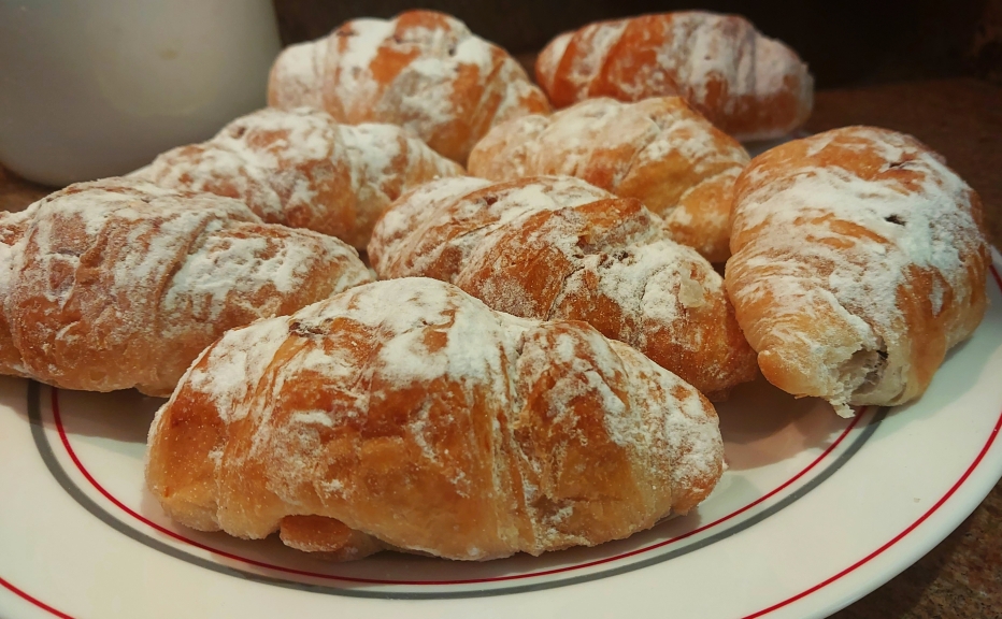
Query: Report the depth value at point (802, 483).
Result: 0.199 m
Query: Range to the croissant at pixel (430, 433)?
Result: 0.178 m
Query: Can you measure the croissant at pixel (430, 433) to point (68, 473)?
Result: 0.087 m
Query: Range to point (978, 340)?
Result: 0.227 m
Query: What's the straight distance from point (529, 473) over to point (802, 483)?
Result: 0.059 m
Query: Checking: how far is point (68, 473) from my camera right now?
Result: 0.208 m
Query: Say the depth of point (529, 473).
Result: 0.183 m
